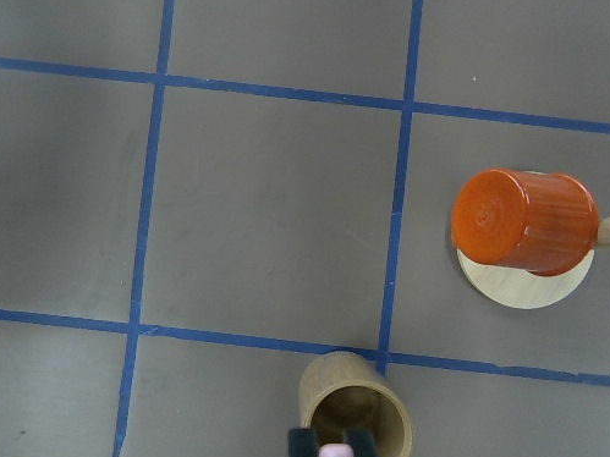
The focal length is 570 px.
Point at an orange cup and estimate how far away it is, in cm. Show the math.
Location: (533, 223)
Edge pixels: (521, 267), (529, 172)
Size in pixels = √((529 - 521)² + (267 - 172)²) = 95 px
True size ≈ 6.4 cm
Depth = focal length · true size / size in pixels = 570 · 6.4 / 95 = 38.4 cm
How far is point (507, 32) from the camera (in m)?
0.536
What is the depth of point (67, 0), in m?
0.538
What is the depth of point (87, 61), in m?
0.538
